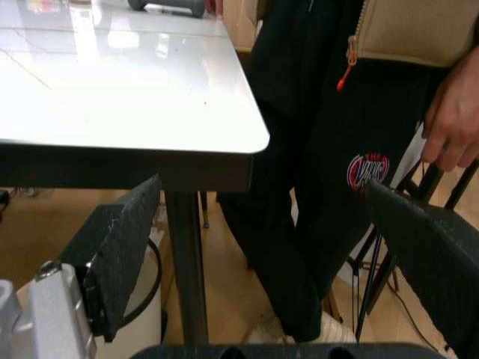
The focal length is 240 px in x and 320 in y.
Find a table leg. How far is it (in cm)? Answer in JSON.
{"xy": [182, 205], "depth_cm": 29.6}
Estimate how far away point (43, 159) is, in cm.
20.3
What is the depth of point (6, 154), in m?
0.197
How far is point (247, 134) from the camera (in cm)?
24.3
